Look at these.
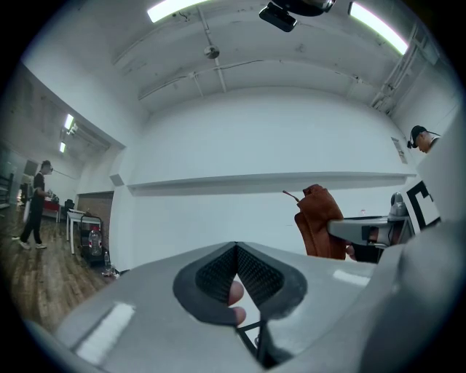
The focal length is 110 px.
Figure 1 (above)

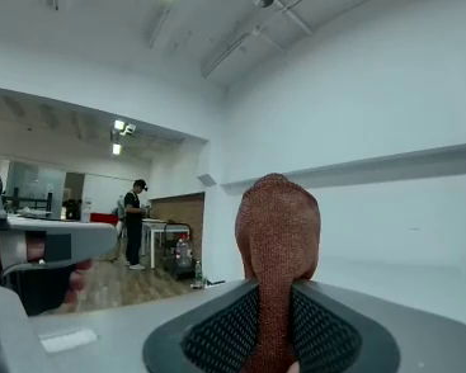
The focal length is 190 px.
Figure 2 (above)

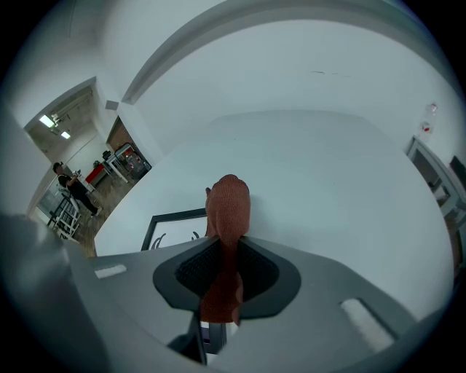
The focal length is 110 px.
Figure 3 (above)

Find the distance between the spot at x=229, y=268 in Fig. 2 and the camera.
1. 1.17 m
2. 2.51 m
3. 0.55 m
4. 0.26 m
2
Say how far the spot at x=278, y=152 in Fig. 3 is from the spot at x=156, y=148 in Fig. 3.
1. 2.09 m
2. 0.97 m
1
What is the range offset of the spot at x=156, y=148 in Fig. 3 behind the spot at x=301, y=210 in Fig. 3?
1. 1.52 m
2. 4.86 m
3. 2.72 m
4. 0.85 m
1
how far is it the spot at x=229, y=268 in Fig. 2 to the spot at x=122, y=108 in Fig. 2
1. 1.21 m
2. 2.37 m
2
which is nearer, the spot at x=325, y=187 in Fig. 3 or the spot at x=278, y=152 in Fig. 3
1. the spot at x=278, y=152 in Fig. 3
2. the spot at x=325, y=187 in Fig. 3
2
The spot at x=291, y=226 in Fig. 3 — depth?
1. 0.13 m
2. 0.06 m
1
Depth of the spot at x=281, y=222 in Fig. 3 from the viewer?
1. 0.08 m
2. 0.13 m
2
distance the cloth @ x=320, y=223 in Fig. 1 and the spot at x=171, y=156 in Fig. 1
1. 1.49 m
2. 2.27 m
1
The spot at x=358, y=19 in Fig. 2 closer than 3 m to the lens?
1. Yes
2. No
1
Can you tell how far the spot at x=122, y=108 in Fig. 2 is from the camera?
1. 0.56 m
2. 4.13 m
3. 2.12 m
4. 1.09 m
3
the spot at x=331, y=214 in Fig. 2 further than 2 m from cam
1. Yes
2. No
2
